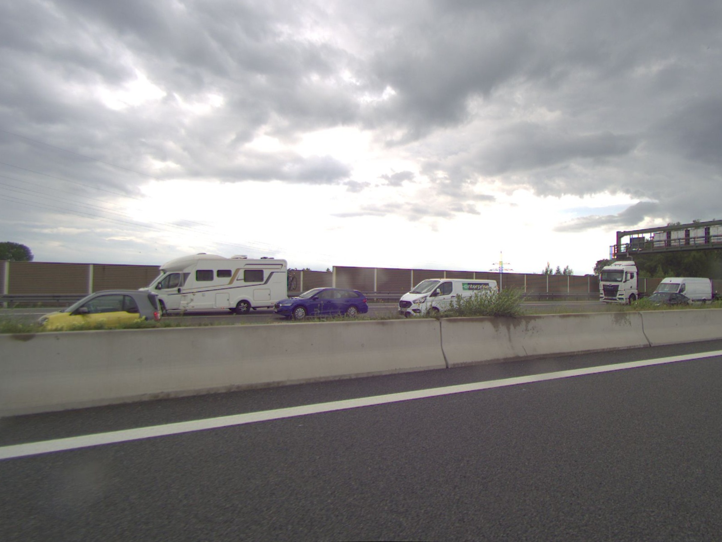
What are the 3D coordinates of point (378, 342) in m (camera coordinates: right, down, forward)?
(0.29, 1.08, 6.97)

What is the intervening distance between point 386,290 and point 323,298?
15438 mm

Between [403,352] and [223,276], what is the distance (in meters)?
17.4

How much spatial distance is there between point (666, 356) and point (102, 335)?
370 inches

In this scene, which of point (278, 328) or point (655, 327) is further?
point (655, 327)

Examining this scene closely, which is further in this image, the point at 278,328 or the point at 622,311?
the point at 622,311

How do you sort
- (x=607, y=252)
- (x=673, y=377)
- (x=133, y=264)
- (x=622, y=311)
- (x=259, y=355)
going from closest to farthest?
(x=259, y=355), (x=673, y=377), (x=622, y=311), (x=133, y=264), (x=607, y=252)

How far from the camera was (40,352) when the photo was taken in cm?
506

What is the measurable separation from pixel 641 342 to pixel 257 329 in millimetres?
8888

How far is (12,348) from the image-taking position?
4965mm

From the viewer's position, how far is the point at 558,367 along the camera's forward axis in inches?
281

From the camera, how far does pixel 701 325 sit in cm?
1152

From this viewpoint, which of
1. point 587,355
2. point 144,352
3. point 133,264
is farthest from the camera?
point 133,264

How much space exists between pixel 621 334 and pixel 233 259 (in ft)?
59.9

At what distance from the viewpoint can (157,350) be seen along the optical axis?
560 centimetres

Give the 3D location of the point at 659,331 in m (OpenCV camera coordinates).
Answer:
(7.38, 1.43, 10.52)

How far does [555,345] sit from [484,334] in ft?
5.80

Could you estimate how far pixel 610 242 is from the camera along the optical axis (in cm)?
5425

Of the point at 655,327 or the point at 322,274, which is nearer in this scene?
the point at 655,327

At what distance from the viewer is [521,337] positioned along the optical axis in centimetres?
840

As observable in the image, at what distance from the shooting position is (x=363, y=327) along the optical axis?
6903mm

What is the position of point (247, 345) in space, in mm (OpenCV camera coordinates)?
(-1513, 961, 6078)

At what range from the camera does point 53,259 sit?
34939 mm
